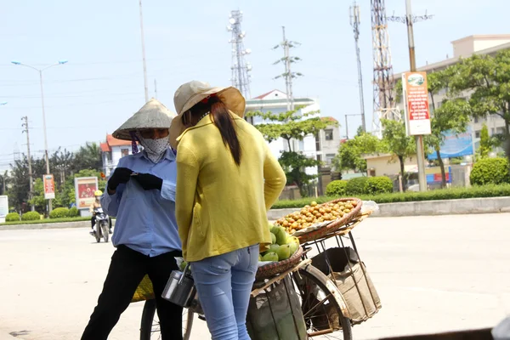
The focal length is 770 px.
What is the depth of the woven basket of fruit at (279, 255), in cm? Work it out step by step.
Edge pixels: (270, 223), (270, 278)
Physical span ≈ 31.5 cm
Span in pixels = 278 − 223 = 55 px
Distance from the camera = focal length × physical span / span in pixels = 770 × 31.5 / 55 = 441.0 cm
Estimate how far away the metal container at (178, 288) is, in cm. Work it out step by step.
Edge pixels: (188, 264), (172, 303)
Physical span ≈ 21.3 cm
Span in pixels = √((188 − 172)² + (303 − 264)²) = 42 px
Distance from the camera = focal length × physical span / span in pixels = 770 × 21.3 / 42 = 390.5 cm
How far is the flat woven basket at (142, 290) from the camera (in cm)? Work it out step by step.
Edge pixels: (145, 275), (145, 300)
Physical span ≈ 15.5 cm
Span in pixels = 300 − 275 = 25 px
Distance from the camera = focal length × physical span / span in pixels = 770 × 15.5 / 25 = 477.4 cm
